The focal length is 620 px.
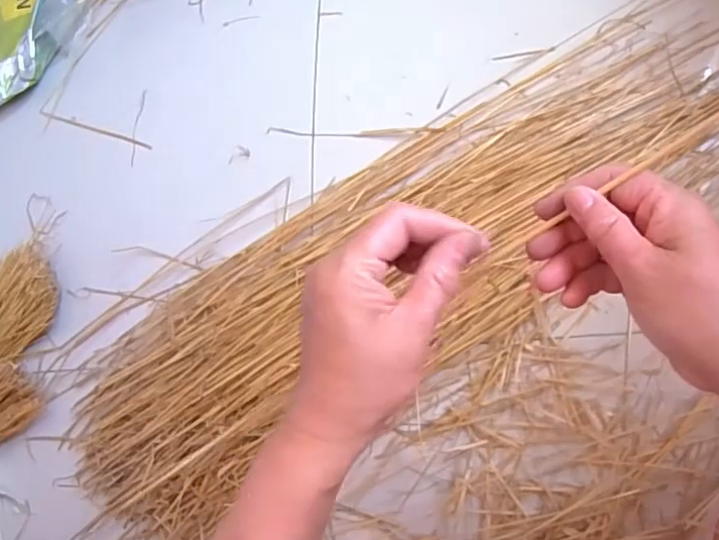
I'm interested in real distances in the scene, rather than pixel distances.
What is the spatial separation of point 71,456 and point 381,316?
0.735 metres

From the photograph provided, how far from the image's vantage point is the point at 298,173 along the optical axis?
0.802m

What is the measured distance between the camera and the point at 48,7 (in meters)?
0.929

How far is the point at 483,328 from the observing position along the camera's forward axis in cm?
68.4

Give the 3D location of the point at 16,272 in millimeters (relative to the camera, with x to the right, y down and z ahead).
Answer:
(-520, -12, 835)

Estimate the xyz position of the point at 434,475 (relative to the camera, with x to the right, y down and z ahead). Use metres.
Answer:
(0.081, 0.230, 0.668)

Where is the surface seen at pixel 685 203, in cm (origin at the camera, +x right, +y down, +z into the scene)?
(14.6, -3.4, 25.4)

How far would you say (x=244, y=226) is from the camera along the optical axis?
0.803 m

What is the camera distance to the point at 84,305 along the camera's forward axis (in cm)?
85.9

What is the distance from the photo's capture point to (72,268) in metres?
0.887

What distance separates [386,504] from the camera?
0.675m

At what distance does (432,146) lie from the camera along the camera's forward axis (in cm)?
75.2

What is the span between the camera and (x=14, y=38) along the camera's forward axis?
0.955m
